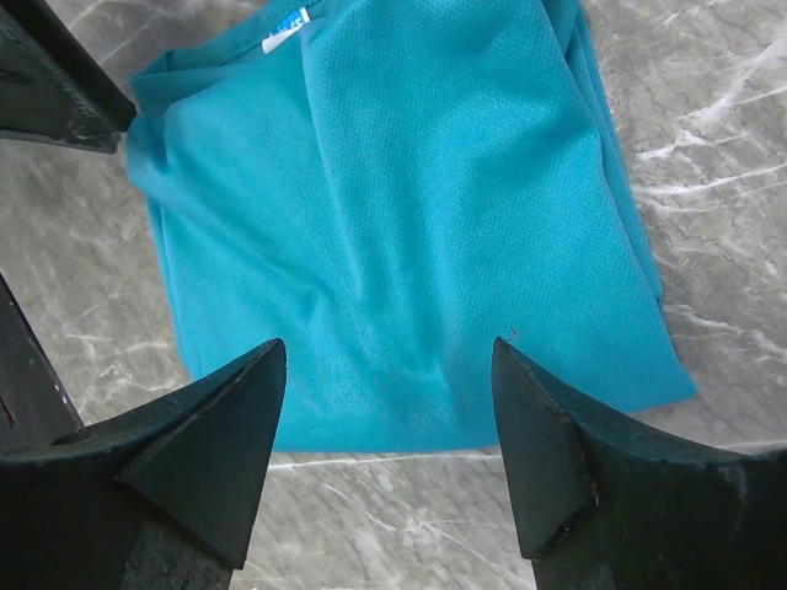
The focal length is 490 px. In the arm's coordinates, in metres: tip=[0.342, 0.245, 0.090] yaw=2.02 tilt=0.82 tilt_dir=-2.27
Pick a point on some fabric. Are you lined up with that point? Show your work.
Fabric: pixel (386, 193)
Where the gripper would land, going straight down: (435, 324)
Error right in the picture ≈ -0.018 m
Error up in the picture ≈ 0.051 m
Picture right, in the arm's axes = (cos(yaw), sin(yaw)) = (cos(2.02), sin(2.02)) = (-0.434, 0.901)
Picture up, in the arm's axes = (-sin(yaw), cos(yaw)) = (-0.901, -0.434)
Move = error right × picture right + error up × picture up = -0.018 × (-0.434, 0.901) + 0.051 × (-0.901, -0.434) = (-0.038, -0.038) m
Target = tip + move = (0.342, 0.245) + (-0.038, -0.038) = (0.304, 0.207) m
Length of the move = √((-0.038)² + (-0.038)²) = 0.054 m
Lined up (within 0.02 m)? 0.054 ≥ 0.02, so no
